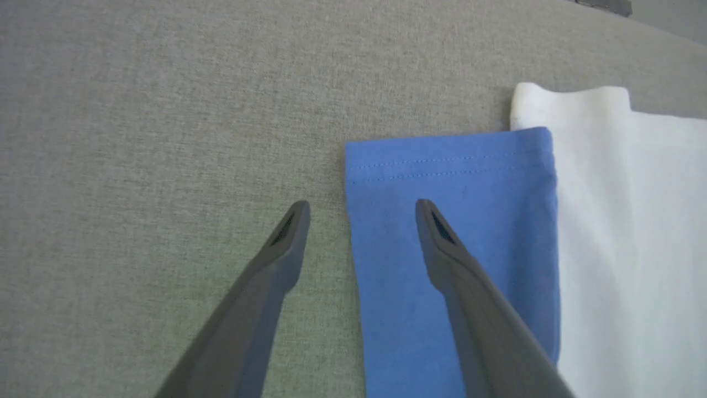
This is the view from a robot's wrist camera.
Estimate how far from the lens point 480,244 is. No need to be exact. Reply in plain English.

Estimated at 14 centimetres.

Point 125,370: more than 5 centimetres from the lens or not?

Yes

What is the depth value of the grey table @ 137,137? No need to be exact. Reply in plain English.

Estimated at 14 centimetres.

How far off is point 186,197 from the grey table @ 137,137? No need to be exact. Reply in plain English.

Roughly 4 centimetres in a straight line.

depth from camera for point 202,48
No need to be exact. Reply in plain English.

Estimated at 14 centimetres.

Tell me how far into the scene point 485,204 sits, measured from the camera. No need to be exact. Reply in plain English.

It's roughly 14 centimetres from the lens.

